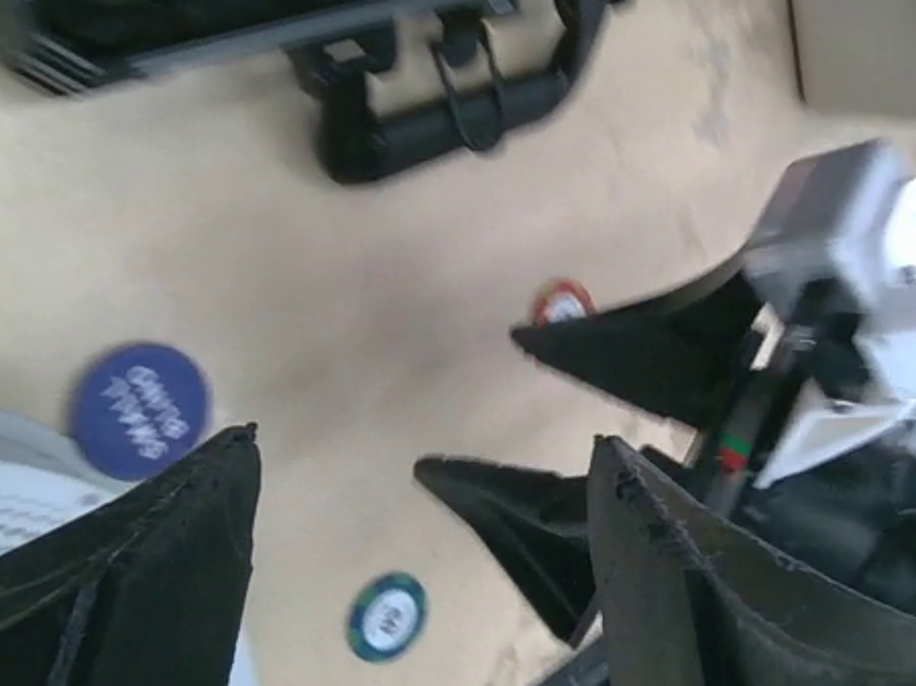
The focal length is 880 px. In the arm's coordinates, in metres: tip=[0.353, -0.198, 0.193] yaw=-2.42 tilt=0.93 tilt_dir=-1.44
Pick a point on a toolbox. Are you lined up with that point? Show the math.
Toolbox: at (88, 31)
Going straight down, the gripper lands at: (115, 322)
Gap right in the picture ≈ -0.016 m
Gap up in the picture ≈ 0.086 m
Picture right, in the arm's axes = (cos(yaw), sin(yaw)) = (cos(-2.42), sin(-2.42)) = (-0.751, -0.661)
Picture up, in the arm's axes = (-sin(yaw), cos(yaw)) = (0.661, -0.751)
Move = gap right * picture right + gap up * picture up = -0.016 * (-0.751, -0.661) + 0.086 * (0.661, -0.751) = (0.069, -0.054) m
New position = tip + move = (0.353, -0.198) + (0.069, -0.054) = (0.422, -0.252) m
Length of the move = sqrt(0.069^2 + (-0.054)^2) = 0.088 m
Lined up (within 0.02 m)? 0.088 >= 0.02, so no
